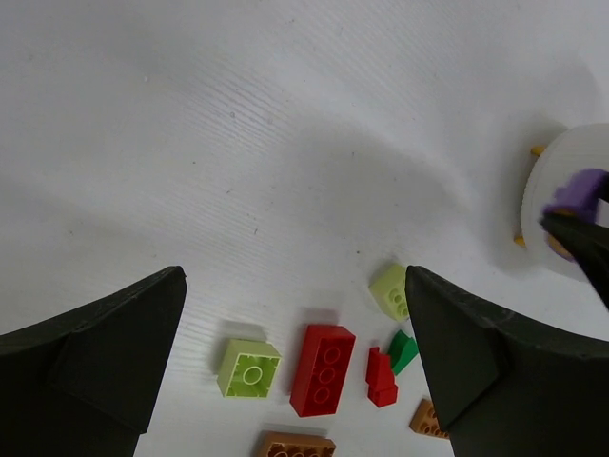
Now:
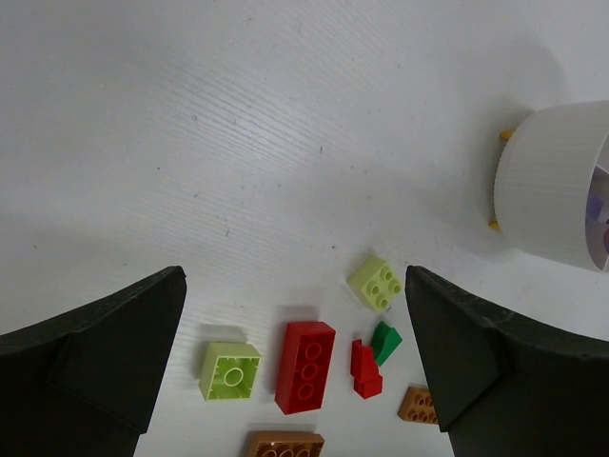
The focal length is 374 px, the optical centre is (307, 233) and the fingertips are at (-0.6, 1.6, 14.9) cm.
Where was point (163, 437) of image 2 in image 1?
[179, 430]
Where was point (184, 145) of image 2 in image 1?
[220, 141]
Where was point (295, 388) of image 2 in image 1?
[311, 392]
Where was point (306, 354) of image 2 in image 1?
[324, 357]
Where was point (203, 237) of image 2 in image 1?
[231, 234]
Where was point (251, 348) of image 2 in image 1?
[271, 348]
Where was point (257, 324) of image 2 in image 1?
[278, 324]
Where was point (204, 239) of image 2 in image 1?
[232, 236]
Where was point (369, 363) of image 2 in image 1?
[386, 371]
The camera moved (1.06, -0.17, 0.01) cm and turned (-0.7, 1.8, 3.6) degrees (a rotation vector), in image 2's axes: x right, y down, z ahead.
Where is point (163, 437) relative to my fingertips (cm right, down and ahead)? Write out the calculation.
In image 1: (179, 430)
Lens distortion: small
Without the rotation = (179, 430) rotated by (0.7, -1.8, -3.6) degrees = (179, 434)
Disparity in x = 179 - 163 = 16 px
Pixels from centre = 179 - 307 = -128 px
Depth = (focal length * move right - pixels from centre * move ahead) / disparity = (374 * 1.06 - (-128) * 0.01) / 16 = (396.44 - (-1.28)) / 16 = 397.72 / 16 = 24.9 cm
Right of the camera ~ -9.7 cm
Down from the camera ~ 13.8 cm
From the fingertips = (right, down, depth) - fingertips = (-9.7, 13.8, 24.9) - (-0.6, 1.6, 14.9) = (-9.1, 12.2, 10.0) cm
Is that point where the fingertips would close? no
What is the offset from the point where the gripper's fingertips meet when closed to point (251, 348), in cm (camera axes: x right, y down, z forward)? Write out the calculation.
In image 1: (271, 348)
Lens distortion: small
Without the rotation = (271, 348) rotated by (0.7, -1.8, -3.6) degrees = (266, 346)
Disparity in x = 266 - 251 = 15 px
Pixels from centre = 266 - 307 = -41 px
Depth = (focal length * move right - pixels from centre * move ahead) / disparity = (374 * 1.06 - (-41) * 0.01) / 15 = (396.44 - (-0.41)) / 15 = 396.85 / 15 = 26.5 cm
Right of the camera = (x - centre x) * depth / focal length = (251 - 307) * 26.5 / 374 = -4.0 cm
Down from the camera = (y - centre y) * depth / focal length = (348 - 233) * 26.5 / 374 = 8.1 cm
From the fingertips = (right, down, depth) - fingertips = (-4.0, 8.1, 26.5) - (-0.6, 1.6, 14.9) = (-3.4, 6.5, 11.6) cm
Is that point where the fingertips would close? no
